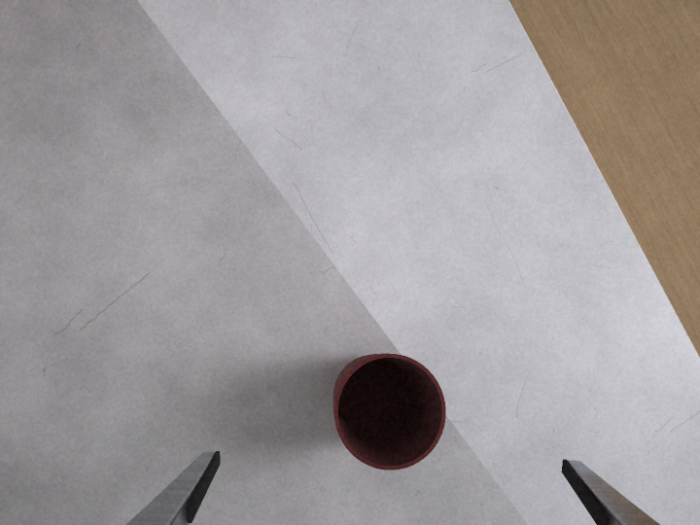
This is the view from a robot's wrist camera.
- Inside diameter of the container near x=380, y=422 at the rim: 0.038 m
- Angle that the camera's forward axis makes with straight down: 10 deg
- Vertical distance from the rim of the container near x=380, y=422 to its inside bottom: 0.057 m
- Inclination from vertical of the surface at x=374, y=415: 90 deg
